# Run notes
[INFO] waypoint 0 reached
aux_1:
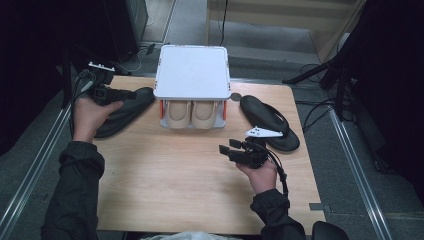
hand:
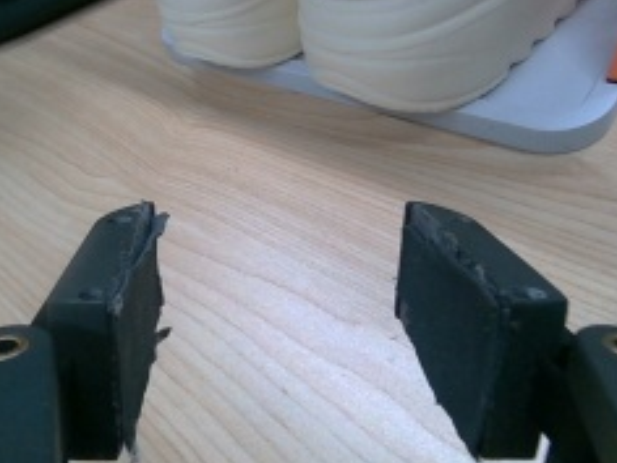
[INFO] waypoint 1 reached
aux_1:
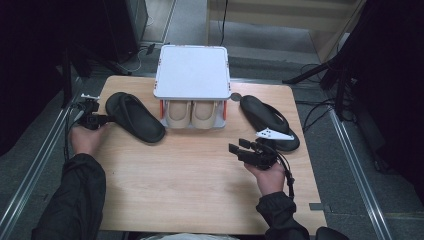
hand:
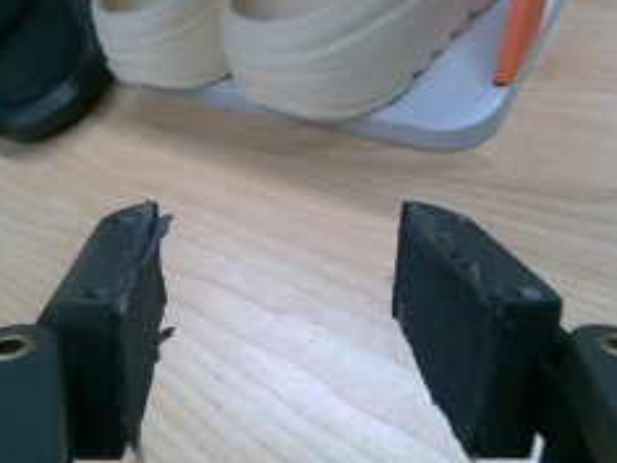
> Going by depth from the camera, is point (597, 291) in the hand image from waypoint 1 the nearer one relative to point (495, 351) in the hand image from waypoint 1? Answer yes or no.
no
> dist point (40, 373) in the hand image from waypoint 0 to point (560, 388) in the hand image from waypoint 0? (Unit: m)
My estimate is 0.06 metres.
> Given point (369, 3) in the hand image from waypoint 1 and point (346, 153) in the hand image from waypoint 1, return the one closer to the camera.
That's point (369, 3) in the hand image from waypoint 1.
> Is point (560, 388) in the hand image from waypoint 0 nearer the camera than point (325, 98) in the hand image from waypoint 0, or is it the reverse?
Pretty sure it's point (560, 388) in the hand image from waypoint 0.
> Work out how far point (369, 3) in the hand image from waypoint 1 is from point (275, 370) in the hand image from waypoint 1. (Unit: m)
Looks like 0.15 metres.
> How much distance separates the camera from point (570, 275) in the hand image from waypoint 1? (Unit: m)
The camera is 0.20 metres from point (570, 275) in the hand image from waypoint 1.
